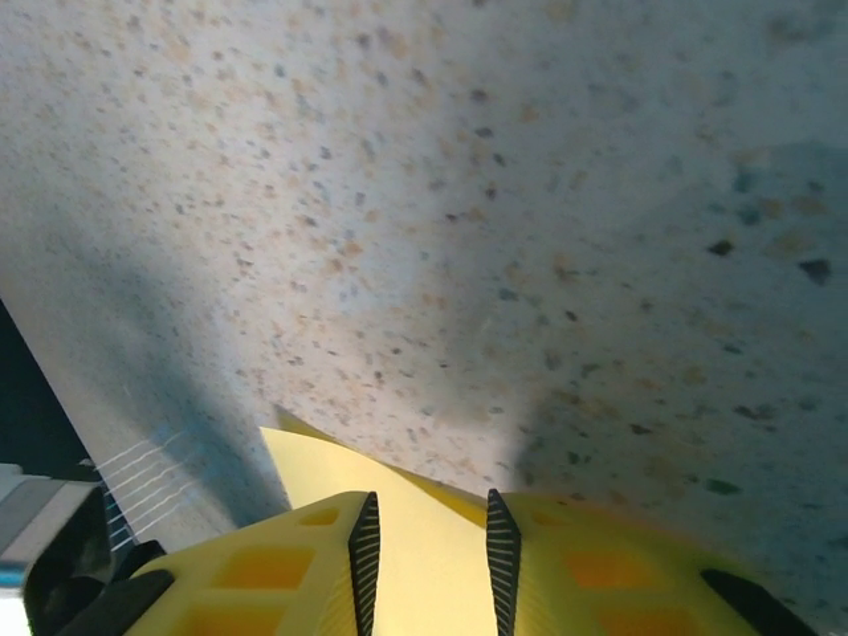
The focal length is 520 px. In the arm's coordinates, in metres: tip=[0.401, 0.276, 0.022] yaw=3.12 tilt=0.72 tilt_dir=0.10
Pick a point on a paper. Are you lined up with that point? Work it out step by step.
Paper: pixel (433, 590)
Spot straight below the gripper: (475, 475)
Offset right in the image ≈ -0.013 m
Offset up in the image ≈ -0.052 m
Image right, in the arm's axes = (cos(yaw), sin(yaw)) = (cos(3.12), sin(3.12)) = (-1.000, 0.022)
Image up, in the arm's axes = (-sin(yaw), cos(yaw)) = (-0.022, -1.000)
Move = offset right × image right + offset up × image up = -0.013 × (-1.000, 0.022) + (-0.052) × (-0.022, -1.000) = (0.014, 0.052) m
Target = tip + move = (0.401, 0.276) + (0.014, 0.052) = (0.415, 0.328) m
Length of the move = √(0.014² + 0.052²) = 0.054 m
Lined up (within 0.02 m)? 0.054 ≥ 0.02, so no
